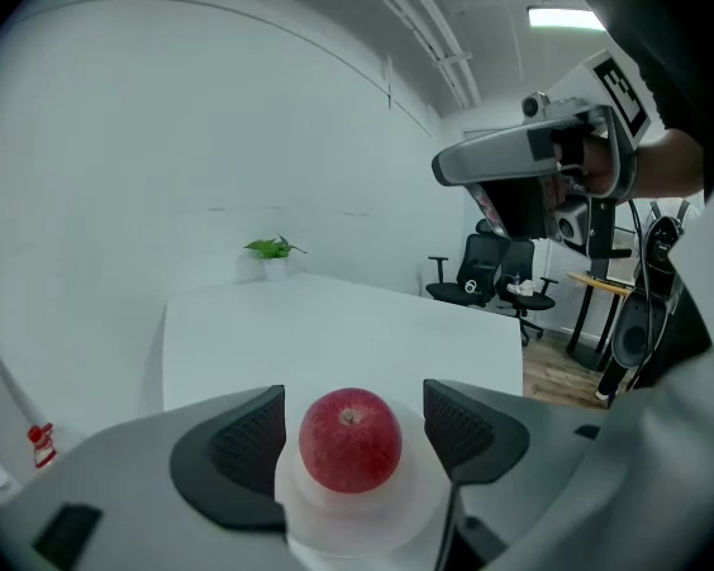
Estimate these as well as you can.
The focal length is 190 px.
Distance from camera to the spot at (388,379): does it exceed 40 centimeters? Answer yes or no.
no

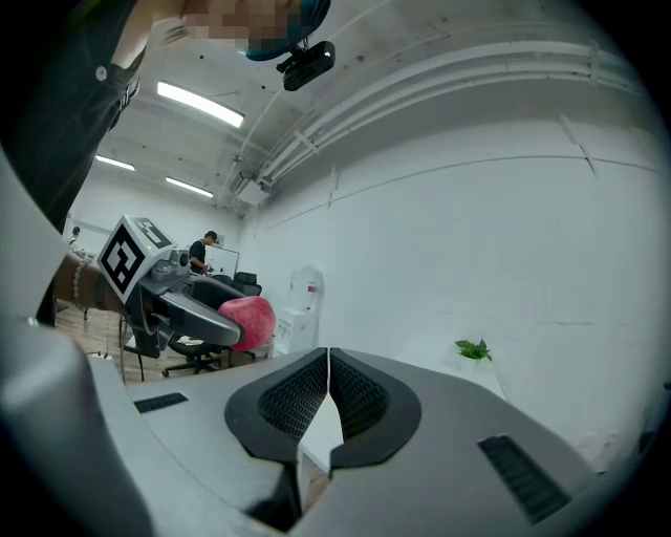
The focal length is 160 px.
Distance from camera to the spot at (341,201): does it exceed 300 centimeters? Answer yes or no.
no

